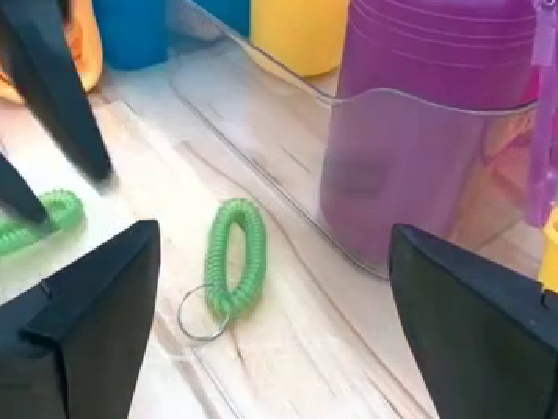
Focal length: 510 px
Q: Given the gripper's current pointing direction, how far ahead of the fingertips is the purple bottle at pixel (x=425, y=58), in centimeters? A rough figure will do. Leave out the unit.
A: 8
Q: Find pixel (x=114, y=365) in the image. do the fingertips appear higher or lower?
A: higher
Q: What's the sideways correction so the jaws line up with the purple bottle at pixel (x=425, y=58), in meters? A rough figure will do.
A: right by 0.06
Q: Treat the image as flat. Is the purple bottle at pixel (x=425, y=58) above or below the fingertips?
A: above
